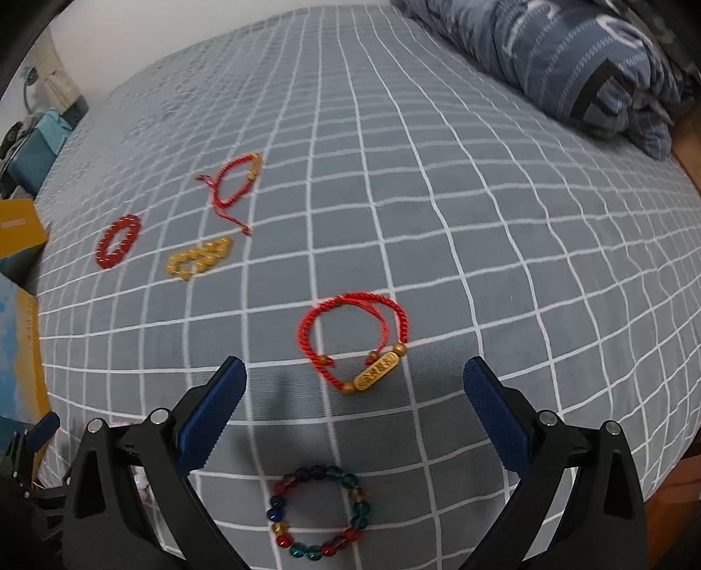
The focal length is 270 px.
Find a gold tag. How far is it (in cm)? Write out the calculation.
Location: (388, 361)
Opposite edges: (355, 388), (396, 354)
Apparent size = sqrt((396 - 355)^2 + (388 - 354)^2) = 53 px
True size ≈ 3.0 cm
Distance = focal length * true size / apparent size = 270 * 3.0 / 53 = 15.3 cm
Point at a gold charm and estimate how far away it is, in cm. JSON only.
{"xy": [205, 256], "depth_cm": 18.9}
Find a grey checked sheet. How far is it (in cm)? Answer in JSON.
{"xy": [526, 244], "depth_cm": 17.5}
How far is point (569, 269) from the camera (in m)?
0.16
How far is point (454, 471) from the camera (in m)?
0.12
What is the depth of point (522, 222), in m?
0.18
